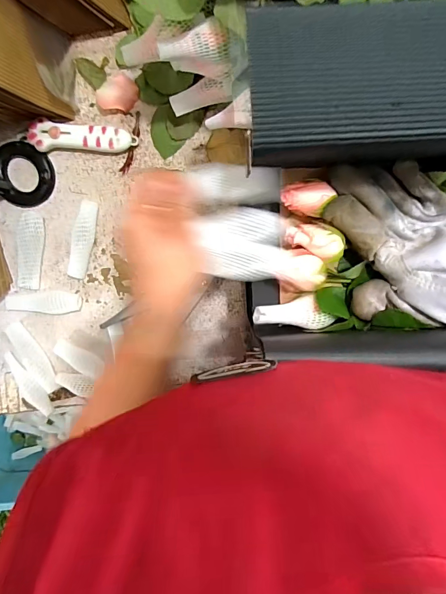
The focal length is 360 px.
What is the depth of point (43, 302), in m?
0.405
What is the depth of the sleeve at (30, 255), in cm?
40.3
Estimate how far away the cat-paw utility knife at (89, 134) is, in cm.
39.7
